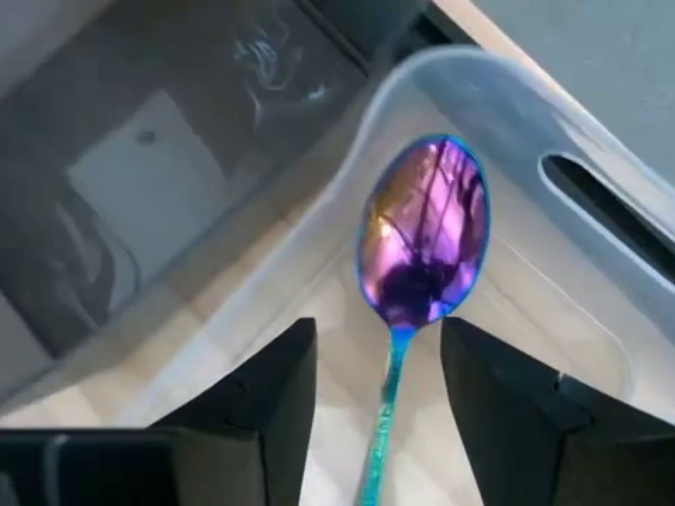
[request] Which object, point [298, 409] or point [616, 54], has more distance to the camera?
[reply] Point [616, 54]
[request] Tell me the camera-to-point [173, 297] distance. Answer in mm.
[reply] 190 mm
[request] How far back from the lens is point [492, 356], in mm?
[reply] 82 mm
